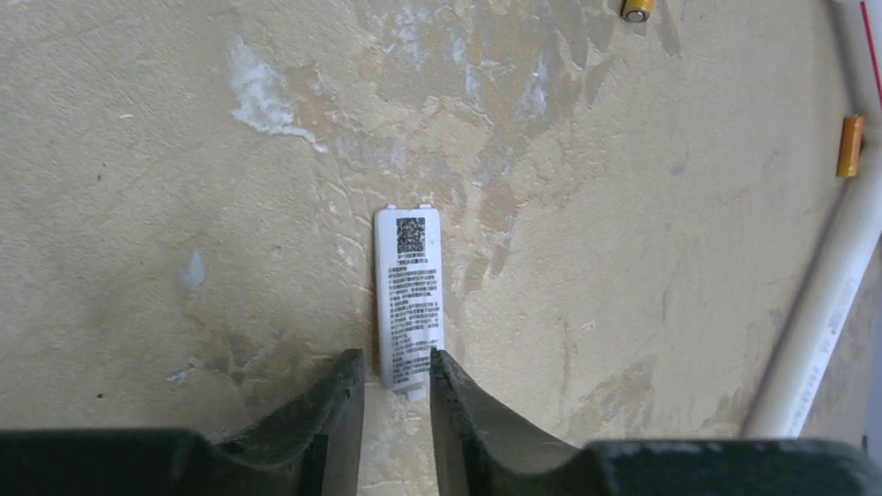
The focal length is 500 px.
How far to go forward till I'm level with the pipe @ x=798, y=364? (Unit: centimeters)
10.6 centimeters
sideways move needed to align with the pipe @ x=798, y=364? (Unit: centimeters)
27.6 centimeters right
